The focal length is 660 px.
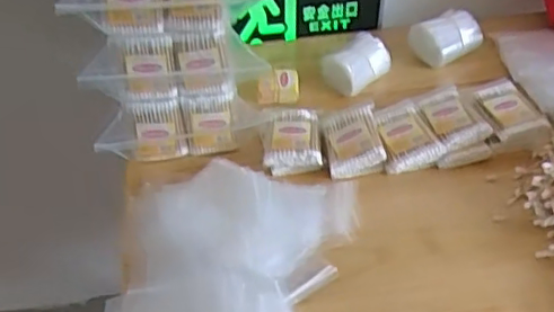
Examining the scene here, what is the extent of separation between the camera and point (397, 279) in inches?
22.99

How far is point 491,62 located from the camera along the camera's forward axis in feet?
2.690

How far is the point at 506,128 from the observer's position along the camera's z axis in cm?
68.4

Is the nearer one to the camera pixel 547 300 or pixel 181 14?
pixel 547 300

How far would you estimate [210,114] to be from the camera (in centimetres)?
68.7

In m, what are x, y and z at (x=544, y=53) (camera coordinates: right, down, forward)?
(0.311, -0.119, 0.775)

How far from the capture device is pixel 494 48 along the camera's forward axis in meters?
0.827

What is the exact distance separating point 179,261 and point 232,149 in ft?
0.545

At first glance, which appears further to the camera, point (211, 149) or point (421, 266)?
point (211, 149)

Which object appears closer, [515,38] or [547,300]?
[547,300]

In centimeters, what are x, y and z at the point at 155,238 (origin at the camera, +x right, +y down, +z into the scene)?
(-11.3, 7.6, 61.3)

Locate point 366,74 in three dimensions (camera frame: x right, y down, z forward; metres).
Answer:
(0.104, -0.095, 0.774)

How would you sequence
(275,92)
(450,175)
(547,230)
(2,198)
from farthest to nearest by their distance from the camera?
(2,198), (275,92), (450,175), (547,230)

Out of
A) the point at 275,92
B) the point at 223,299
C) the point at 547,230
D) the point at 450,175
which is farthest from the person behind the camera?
the point at 275,92

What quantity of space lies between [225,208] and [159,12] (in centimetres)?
19.3

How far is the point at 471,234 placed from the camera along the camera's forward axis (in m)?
0.622

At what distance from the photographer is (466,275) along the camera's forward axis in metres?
0.586

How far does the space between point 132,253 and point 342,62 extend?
33.3 cm

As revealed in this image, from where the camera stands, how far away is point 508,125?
68.7 cm

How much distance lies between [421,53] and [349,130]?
8.09 inches

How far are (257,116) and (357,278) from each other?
214 mm

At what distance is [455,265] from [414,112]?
180 millimetres

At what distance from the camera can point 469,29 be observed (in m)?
0.816
